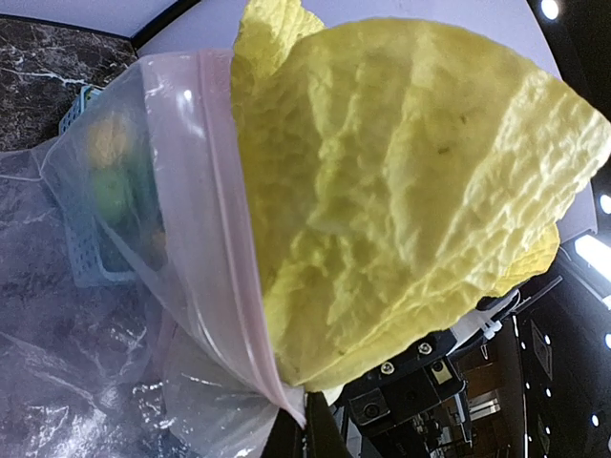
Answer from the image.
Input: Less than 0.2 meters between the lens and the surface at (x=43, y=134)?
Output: no
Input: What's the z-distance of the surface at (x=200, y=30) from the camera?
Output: approximately 70.6 centimeters
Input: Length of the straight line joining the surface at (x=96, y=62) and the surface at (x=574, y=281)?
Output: approximately 113.9 centimeters
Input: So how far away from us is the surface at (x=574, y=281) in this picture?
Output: approximately 54.9 centimeters
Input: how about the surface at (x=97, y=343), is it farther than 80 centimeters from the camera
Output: no
